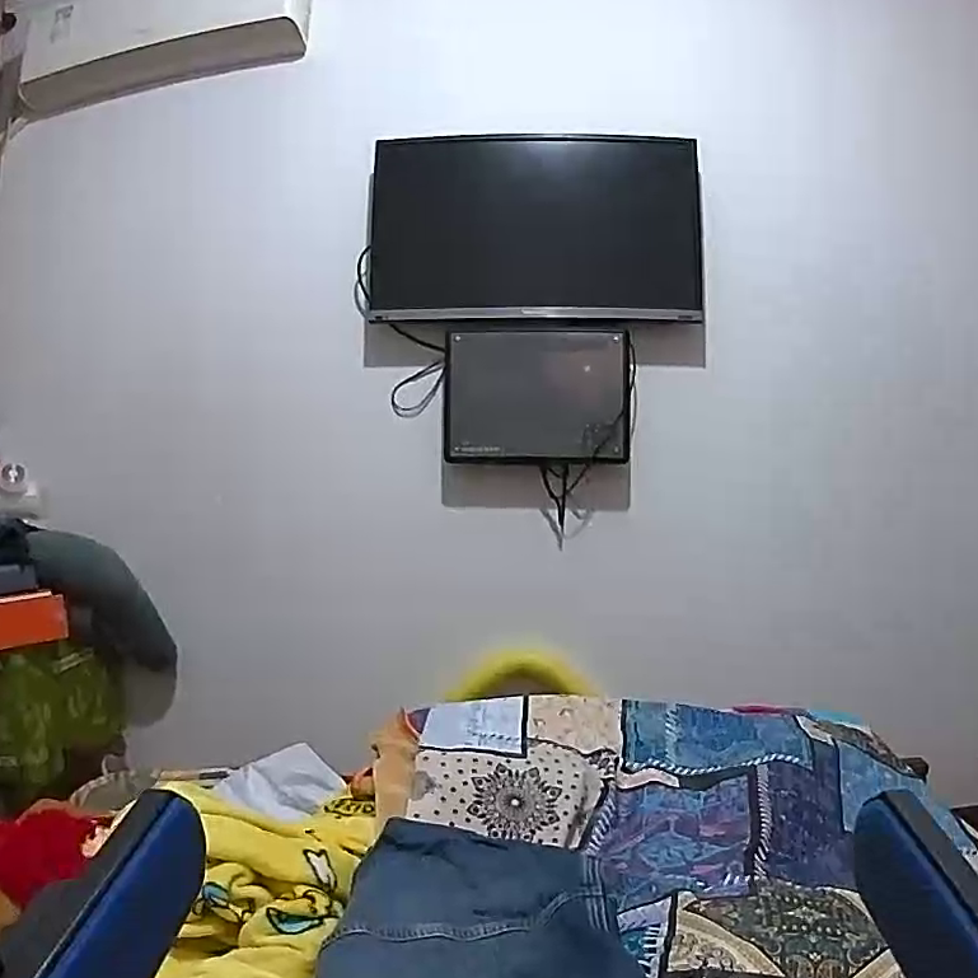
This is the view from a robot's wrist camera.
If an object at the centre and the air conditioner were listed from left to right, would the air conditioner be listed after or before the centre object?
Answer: before
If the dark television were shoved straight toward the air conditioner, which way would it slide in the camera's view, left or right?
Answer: left
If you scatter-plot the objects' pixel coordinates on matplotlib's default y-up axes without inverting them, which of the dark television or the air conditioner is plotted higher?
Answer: the dark television
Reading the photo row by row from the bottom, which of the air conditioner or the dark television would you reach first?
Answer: the dark television
